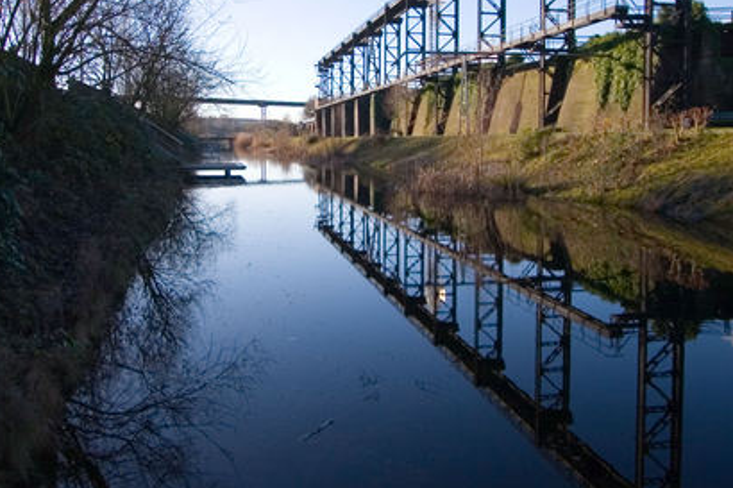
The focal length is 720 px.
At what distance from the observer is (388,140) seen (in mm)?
47046

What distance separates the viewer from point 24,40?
10.9 metres

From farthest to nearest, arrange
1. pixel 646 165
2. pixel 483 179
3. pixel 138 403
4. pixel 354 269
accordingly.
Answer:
pixel 483 179 > pixel 646 165 > pixel 354 269 > pixel 138 403

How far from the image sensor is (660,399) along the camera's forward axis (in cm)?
657

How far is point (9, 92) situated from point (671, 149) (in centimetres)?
1647

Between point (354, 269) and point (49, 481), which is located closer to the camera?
point (49, 481)

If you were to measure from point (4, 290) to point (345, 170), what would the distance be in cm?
3793

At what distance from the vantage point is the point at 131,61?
1351 centimetres

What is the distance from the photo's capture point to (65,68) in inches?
480

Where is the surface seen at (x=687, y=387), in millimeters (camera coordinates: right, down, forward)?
(2876, 1255, 6834)

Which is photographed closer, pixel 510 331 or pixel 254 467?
pixel 254 467

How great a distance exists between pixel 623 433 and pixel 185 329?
494 centimetres

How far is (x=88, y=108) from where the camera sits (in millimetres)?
15862

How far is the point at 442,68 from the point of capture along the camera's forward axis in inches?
1581

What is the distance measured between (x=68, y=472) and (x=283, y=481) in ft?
4.68

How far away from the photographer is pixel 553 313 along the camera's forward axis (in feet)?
31.1

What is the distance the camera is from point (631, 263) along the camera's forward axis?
39.9 feet

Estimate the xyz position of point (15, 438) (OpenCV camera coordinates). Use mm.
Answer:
(-2281, 1247, 4752)

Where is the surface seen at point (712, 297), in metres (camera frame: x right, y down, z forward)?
(4.48, 0.66, 9.74)

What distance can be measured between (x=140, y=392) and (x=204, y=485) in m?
1.82

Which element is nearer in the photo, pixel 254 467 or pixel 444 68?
pixel 254 467

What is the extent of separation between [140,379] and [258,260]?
7.02 metres

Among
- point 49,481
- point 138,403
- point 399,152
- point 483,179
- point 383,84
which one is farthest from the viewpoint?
point 383,84
